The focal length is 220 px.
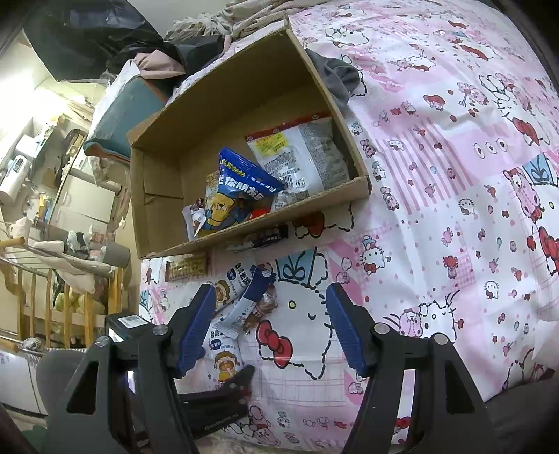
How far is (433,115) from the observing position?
0.170 m

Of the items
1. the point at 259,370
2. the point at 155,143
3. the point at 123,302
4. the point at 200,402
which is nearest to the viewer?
the point at 200,402

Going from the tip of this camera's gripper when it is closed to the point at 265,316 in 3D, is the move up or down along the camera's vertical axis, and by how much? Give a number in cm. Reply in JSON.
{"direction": "down", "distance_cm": 5.9}

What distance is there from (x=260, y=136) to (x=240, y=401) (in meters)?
0.282

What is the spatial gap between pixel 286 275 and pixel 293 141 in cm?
14.5

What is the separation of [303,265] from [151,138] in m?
0.283

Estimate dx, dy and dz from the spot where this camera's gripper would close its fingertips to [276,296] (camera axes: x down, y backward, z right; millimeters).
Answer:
(35, -104, 5)

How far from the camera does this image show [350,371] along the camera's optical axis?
0.520ft

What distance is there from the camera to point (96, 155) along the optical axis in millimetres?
450

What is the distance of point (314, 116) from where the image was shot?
0.708 ft

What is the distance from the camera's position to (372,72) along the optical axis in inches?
9.09

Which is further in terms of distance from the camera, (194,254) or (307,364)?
(194,254)

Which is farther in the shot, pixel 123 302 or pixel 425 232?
pixel 123 302

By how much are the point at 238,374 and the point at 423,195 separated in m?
0.269

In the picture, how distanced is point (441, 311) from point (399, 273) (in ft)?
0.183

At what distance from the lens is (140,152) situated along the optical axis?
0.919ft

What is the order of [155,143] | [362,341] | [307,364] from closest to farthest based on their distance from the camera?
[362,341] < [307,364] < [155,143]

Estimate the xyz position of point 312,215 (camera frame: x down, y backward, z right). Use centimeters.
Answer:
(-1.9, -24.2, 4.7)

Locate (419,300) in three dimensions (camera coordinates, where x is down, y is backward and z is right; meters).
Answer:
(0.060, -0.149, 0.131)

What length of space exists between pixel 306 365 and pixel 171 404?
17.9 centimetres

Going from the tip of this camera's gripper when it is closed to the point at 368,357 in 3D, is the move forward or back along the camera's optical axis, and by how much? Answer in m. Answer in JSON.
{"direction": "back", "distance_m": 0.070}

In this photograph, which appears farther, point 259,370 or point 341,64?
point 341,64

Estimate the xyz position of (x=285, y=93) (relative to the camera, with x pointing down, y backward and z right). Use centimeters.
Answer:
(-19.1, -25.2, 2.1)

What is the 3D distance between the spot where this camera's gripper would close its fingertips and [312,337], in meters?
0.103

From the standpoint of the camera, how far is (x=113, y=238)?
6.240ft

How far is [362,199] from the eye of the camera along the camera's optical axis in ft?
0.700

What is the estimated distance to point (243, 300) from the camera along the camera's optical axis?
0.217 metres
